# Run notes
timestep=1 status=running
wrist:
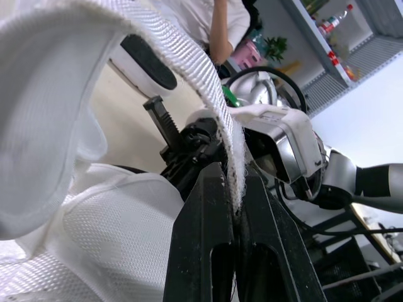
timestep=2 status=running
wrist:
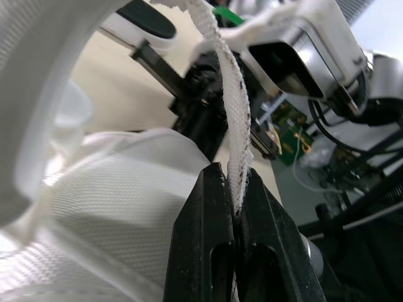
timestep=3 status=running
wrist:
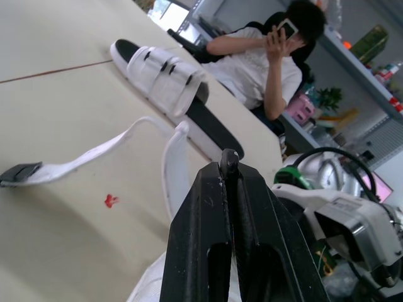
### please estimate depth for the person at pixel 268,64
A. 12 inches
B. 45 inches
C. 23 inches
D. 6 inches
B

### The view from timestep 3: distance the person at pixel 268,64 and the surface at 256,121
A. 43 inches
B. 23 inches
B

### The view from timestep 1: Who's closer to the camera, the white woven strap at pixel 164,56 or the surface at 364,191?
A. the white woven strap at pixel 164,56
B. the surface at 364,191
A

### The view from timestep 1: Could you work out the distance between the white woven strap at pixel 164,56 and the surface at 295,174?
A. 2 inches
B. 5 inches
B

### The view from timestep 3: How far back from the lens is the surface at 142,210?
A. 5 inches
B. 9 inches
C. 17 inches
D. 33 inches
B

